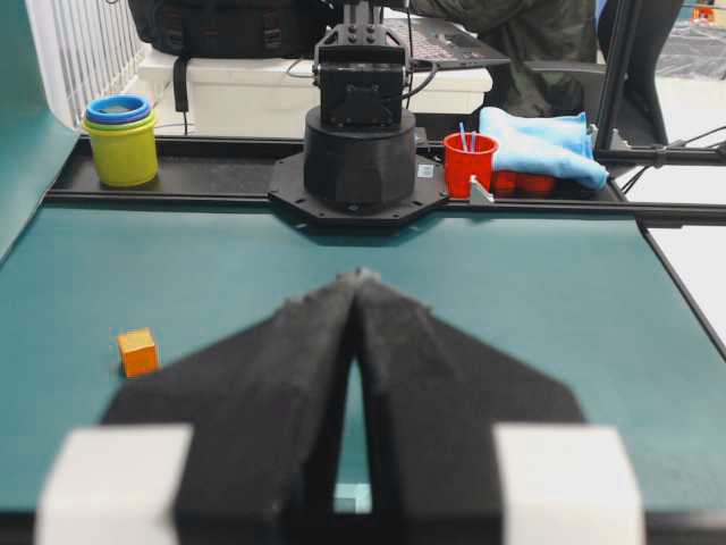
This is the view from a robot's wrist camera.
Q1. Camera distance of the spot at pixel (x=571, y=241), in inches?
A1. about 29.5in

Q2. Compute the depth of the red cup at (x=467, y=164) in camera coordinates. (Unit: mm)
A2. about 802mm

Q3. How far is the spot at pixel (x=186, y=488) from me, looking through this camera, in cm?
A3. about 5.8cm

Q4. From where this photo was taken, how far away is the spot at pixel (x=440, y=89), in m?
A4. about 1.289m

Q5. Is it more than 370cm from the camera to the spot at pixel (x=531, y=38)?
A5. no

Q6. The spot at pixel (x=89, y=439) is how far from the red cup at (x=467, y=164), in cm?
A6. about 76.5cm

